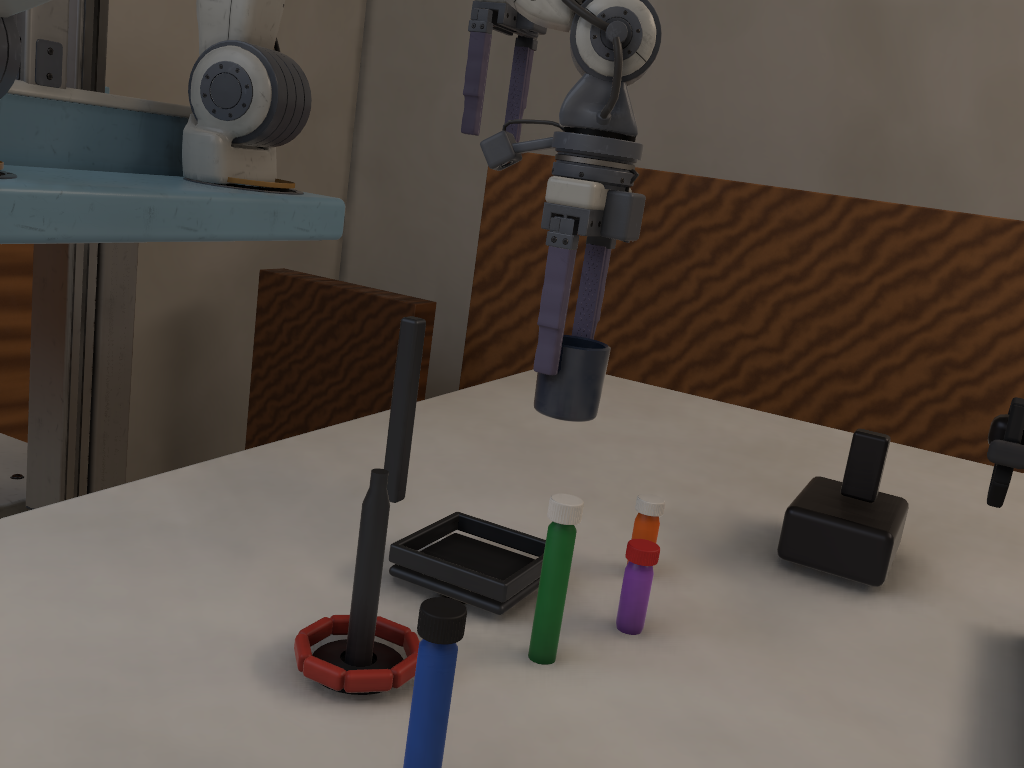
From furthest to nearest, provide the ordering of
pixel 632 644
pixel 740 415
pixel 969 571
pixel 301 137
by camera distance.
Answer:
pixel 301 137 > pixel 740 415 > pixel 969 571 > pixel 632 644

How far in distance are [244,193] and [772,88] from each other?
2.080m

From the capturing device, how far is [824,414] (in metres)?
2.264

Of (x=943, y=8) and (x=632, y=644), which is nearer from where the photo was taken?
(x=632, y=644)

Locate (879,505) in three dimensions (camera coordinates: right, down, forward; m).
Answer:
(0.326, 0.108, 0.872)

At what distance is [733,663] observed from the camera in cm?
66.0

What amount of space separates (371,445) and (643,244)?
1521 mm

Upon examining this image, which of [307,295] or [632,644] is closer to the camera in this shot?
[632,644]

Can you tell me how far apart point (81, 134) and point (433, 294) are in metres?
2.306

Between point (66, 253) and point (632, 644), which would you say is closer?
point (632, 644)

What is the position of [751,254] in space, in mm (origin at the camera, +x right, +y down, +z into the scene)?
(559, -302, 2291)

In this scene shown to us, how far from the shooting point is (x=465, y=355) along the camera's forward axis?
8.798ft

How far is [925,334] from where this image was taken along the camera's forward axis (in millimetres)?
2142

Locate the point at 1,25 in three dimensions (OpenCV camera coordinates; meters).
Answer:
(-0.406, -0.285, 0.782)

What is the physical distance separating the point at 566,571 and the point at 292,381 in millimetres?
2111

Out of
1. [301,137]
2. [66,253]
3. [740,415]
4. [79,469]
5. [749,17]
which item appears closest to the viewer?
[66,253]

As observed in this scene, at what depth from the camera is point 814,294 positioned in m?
2.238

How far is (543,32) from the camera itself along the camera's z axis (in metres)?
1.007

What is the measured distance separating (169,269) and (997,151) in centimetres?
223.9

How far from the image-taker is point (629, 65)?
2.336 ft

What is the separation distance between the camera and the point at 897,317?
2.164 metres

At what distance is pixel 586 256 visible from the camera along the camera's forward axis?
80.3cm

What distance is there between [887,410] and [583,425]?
1236 millimetres
